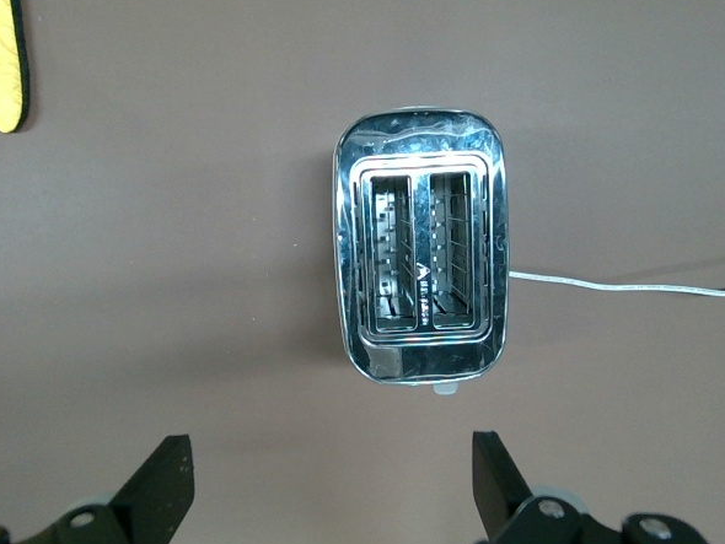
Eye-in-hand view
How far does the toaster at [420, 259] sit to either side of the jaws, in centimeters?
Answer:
6.3 centimeters right.
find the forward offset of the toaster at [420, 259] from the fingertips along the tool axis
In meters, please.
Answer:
0.264 meters from the fingertips.
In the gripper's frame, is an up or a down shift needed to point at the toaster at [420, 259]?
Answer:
The gripper should go up.
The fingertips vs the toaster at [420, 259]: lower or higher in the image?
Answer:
In the image, the fingertips appear lower than the toaster at [420, 259].
